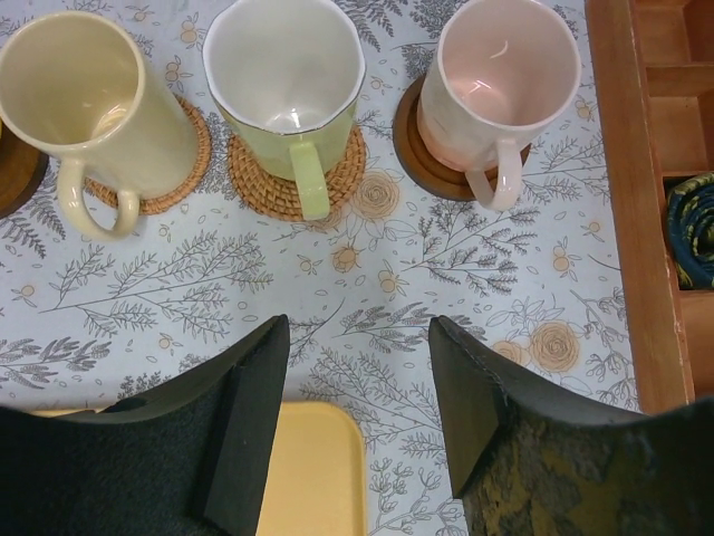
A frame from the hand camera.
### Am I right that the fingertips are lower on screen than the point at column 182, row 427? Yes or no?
No.

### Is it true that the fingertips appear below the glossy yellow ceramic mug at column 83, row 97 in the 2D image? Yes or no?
Yes.

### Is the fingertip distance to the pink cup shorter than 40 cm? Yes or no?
yes

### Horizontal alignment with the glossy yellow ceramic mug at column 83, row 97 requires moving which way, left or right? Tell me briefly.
Pretty sure it's left.

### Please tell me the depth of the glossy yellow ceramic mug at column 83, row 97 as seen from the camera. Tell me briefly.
Estimated at 29.0 cm.

